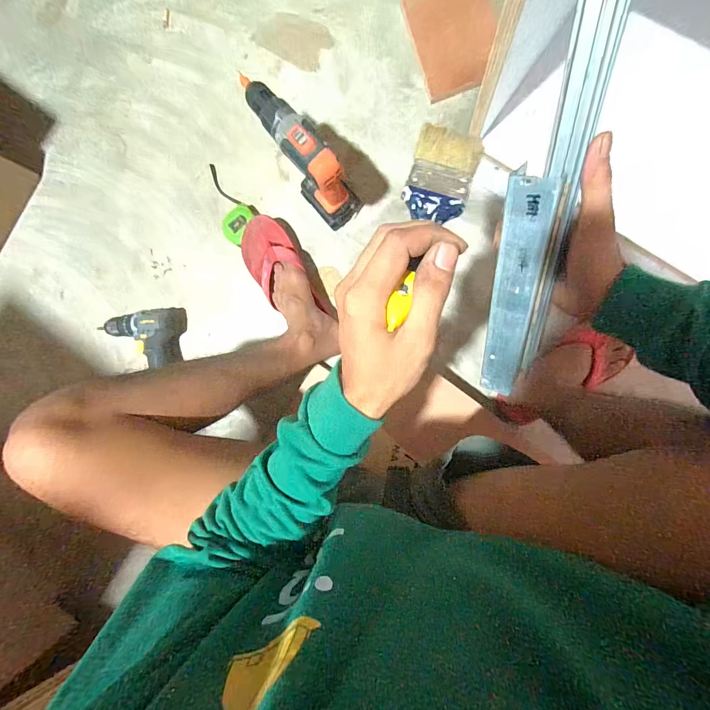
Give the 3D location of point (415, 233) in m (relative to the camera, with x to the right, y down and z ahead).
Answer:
(0.037, -0.074, 0.215)

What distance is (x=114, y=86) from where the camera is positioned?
2.529 ft

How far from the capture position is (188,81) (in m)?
0.740

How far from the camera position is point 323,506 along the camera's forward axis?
1.025ft

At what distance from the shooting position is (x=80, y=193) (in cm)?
79.3

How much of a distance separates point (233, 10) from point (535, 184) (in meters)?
0.818

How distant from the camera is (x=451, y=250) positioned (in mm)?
216

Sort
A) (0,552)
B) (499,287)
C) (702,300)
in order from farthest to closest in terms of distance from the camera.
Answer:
1. (0,552)
2. (499,287)
3. (702,300)

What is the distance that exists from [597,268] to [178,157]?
82.3 centimetres

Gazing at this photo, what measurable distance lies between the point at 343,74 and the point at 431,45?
0.172 metres

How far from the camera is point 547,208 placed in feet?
0.978

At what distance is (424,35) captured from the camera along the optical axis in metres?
0.662

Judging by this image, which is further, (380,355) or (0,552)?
(0,552)

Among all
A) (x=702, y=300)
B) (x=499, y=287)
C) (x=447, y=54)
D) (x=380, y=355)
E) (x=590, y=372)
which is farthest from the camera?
(x=447, y=54)

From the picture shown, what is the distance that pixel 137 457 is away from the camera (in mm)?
404

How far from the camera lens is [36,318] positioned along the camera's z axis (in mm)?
820

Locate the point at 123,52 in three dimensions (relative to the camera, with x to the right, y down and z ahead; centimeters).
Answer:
(-49.8, -65.2, 76.2)

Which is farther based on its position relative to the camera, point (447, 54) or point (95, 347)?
point (95, 347)

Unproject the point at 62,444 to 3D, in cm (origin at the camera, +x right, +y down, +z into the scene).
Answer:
(-30.2, 9.3, 36.6)

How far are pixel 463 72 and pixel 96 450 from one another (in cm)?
81.6

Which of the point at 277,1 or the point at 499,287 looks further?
the point at 277,1

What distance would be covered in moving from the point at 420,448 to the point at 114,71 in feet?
3.331

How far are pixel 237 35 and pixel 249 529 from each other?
922 mm
